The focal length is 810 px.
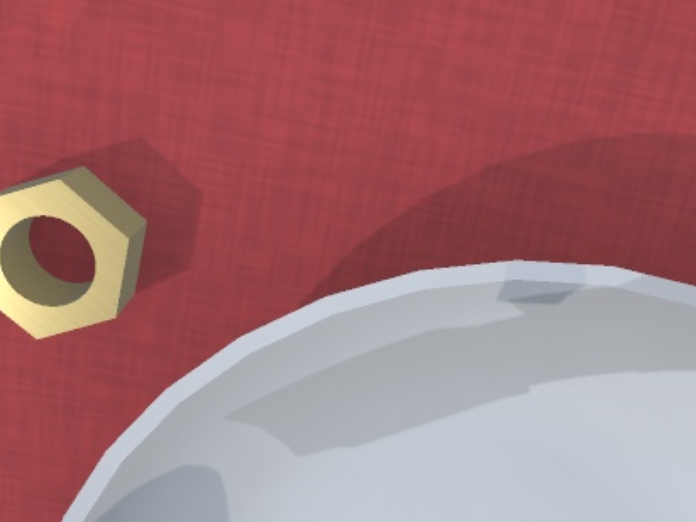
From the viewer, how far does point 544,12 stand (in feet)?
0.470

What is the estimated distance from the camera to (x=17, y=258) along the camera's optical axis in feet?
0.488

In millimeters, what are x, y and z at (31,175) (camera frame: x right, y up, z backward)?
(-58, 16, -151)

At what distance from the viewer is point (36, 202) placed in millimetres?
139

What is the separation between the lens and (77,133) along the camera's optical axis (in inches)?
5.87

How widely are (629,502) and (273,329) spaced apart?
0.093 meters

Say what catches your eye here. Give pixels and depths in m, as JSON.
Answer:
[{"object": "nut", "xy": [24, 277], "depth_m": 0.148}, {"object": "bowl", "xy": [497, 494], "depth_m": 0.165}]

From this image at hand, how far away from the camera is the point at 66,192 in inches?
5.44

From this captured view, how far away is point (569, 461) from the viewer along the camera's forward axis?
0.536 feet

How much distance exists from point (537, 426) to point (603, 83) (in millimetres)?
67

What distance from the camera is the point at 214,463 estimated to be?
0.490ft

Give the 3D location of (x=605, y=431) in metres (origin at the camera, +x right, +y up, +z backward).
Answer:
(0.052, -0.035, -0.161)

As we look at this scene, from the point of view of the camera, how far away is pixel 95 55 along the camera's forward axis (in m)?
0.145
